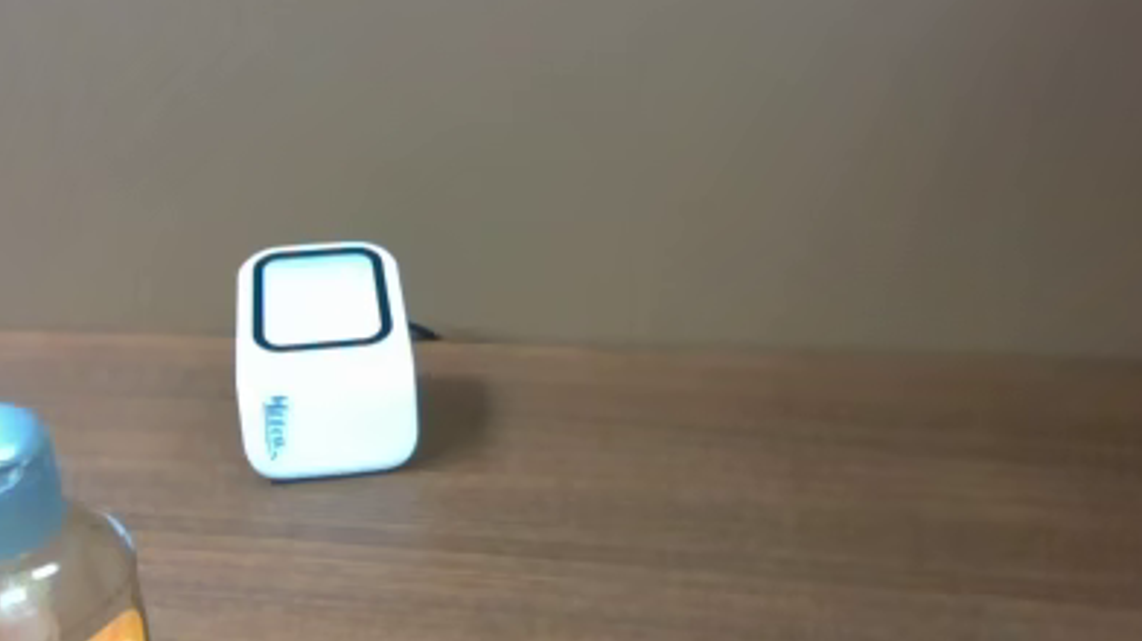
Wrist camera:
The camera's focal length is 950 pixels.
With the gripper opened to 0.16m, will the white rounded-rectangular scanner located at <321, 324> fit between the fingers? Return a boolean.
True
